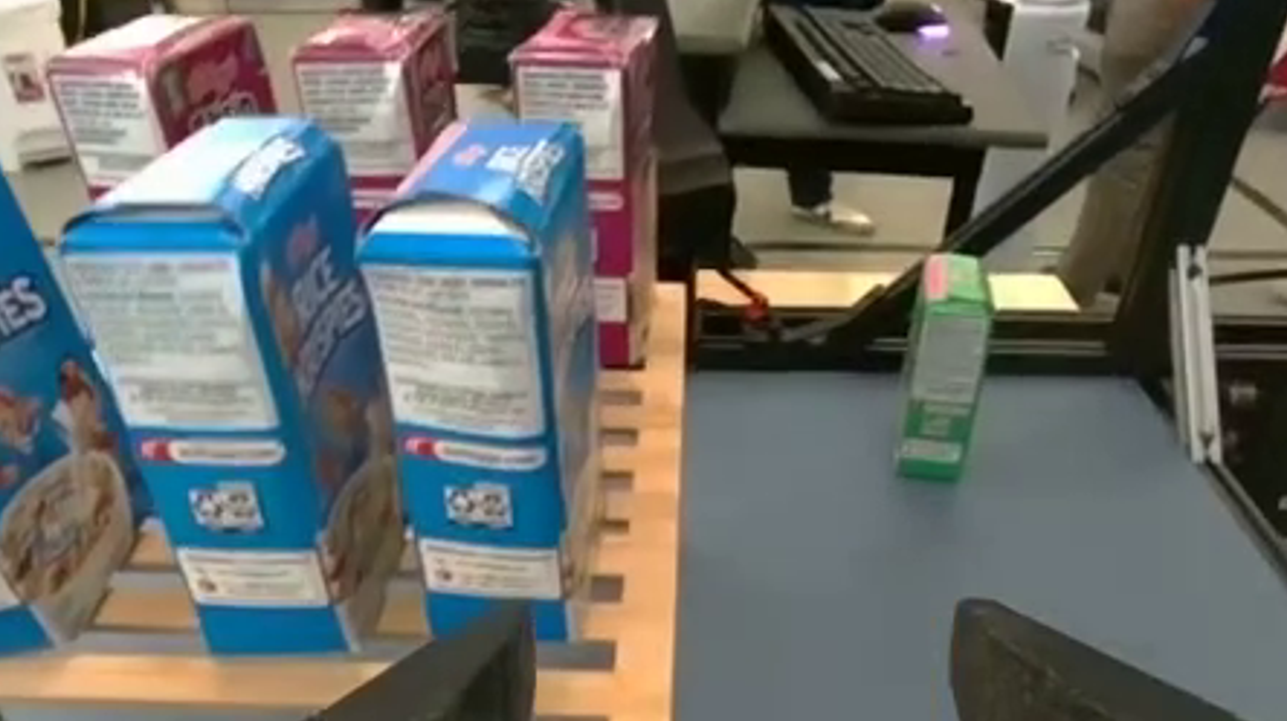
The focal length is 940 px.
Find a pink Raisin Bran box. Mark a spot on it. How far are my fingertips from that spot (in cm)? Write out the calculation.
Where the fingertips would meet: at (747, 639), depth ≈ 11.0 cm
Pink Raisin Bran box: at (166, 73), depth ≈ 31.3 cm
Ahead = object depth − fingertip depth = 31.3 − 11.0 = 20.3 cm
Right of the fingertips ≈ -17.6 cm
Down from the fingertips ≈ -15.4 cm
Distance = √(ahead² + right² + down²) = √(20.3² + (-17.6)² + (-15.4)²) = 31.0 cm
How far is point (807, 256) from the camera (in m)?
2.62
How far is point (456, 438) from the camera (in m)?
0.22
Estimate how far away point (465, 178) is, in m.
0.20
